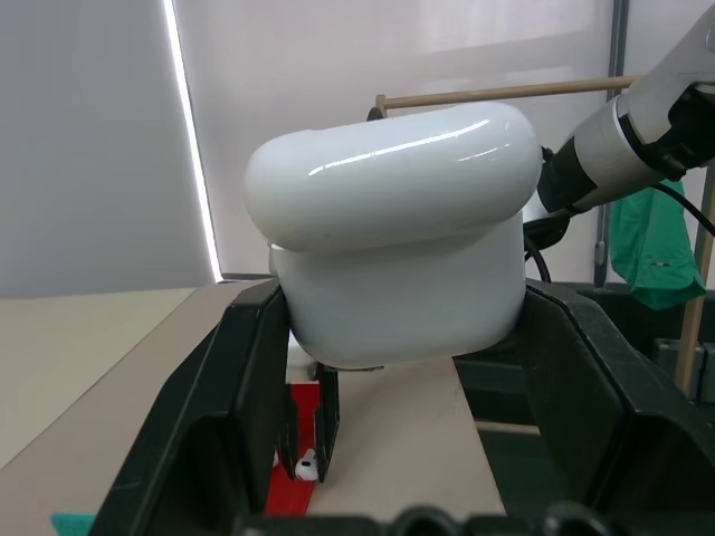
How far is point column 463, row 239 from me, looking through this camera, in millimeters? ~83 mm
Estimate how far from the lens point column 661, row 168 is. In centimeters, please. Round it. ~28 cm
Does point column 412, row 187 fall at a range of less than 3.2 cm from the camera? no
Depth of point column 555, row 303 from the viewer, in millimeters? ~82 mm
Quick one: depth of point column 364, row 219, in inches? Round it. ~3 in
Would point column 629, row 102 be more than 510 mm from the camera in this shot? no
